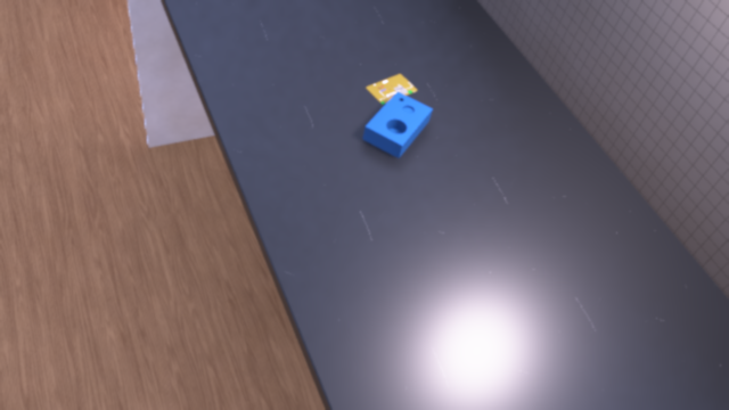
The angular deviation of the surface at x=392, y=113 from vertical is 89 deg.
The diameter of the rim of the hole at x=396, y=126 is 4 centimeters.
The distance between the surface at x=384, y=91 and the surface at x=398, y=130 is 11 centimeters.
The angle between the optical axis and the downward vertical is 40 deg.
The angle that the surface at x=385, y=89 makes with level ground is 0 deg.
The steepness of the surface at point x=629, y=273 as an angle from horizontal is 0 deg.
